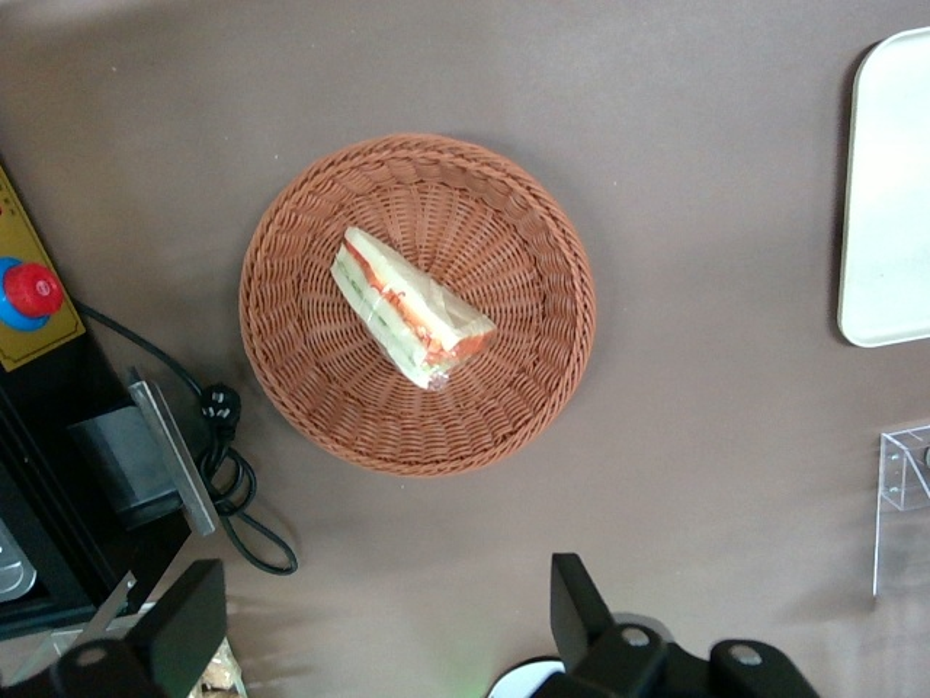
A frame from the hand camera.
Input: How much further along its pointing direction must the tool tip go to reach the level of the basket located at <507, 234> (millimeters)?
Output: Roughly 330 millimeters
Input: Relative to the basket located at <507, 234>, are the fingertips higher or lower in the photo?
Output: Lower
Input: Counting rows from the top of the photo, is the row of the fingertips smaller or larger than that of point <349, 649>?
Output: Smaller
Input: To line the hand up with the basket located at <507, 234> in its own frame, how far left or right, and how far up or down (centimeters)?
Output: Right: 4.7 centimeters; up: 10.1 centimeters
